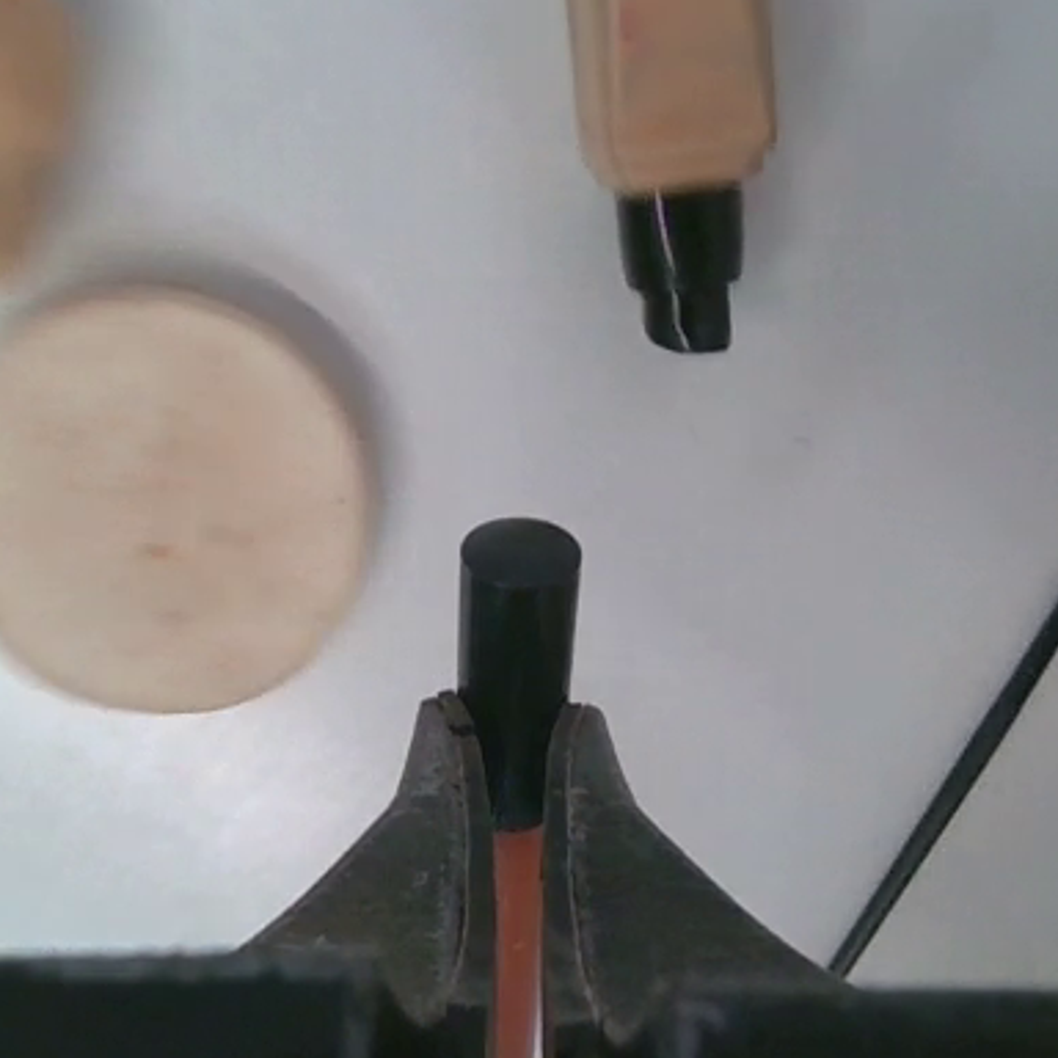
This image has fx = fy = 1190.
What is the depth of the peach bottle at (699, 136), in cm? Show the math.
Actual size ≈ 3.4 cm
Endpoints: (582, 142), (775, 133)
Size in pixels = √((775 - 582)² + (142 - 133)²) = 193 px
Depth = focal length × actual size / size in pixels = 1190 × 3.4 / 193 = 21.0 cm
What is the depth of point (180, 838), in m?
0.278
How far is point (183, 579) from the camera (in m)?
0.253
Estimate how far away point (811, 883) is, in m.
0.301
